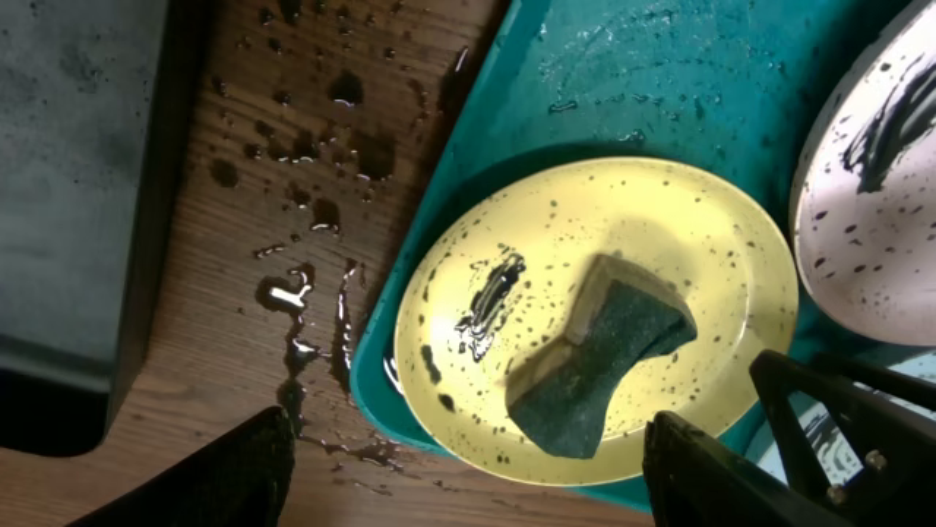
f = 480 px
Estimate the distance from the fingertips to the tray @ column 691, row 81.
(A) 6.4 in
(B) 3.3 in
(A)
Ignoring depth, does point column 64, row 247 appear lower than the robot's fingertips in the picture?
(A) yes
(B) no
(B)
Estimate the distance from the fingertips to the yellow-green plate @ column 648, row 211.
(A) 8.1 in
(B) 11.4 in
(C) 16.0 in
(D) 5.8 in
(D)
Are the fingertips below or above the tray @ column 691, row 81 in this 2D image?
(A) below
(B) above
(A)
